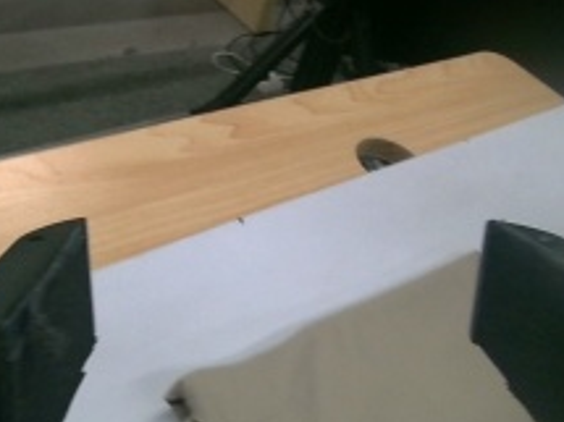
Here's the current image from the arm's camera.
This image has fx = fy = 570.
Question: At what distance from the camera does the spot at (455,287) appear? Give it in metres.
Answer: 0.308 metres

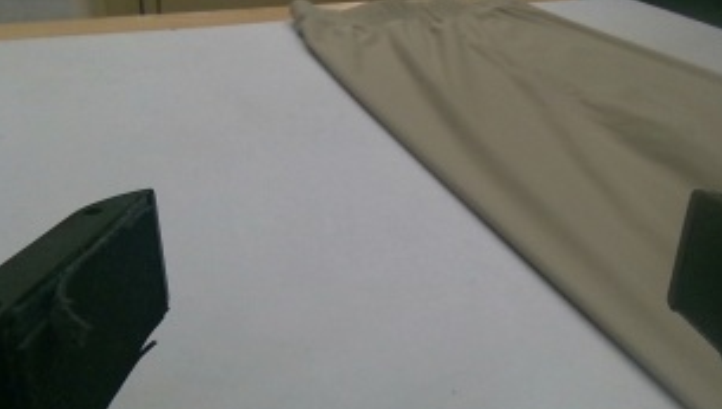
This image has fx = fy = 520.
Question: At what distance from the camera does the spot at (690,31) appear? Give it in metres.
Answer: 0.563 metres

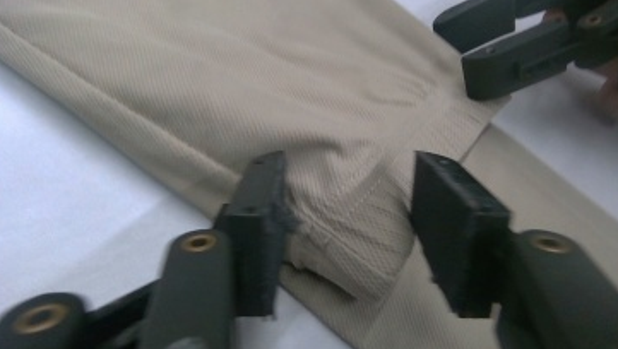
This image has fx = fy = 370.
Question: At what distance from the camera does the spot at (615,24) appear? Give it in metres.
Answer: 0.148 metres

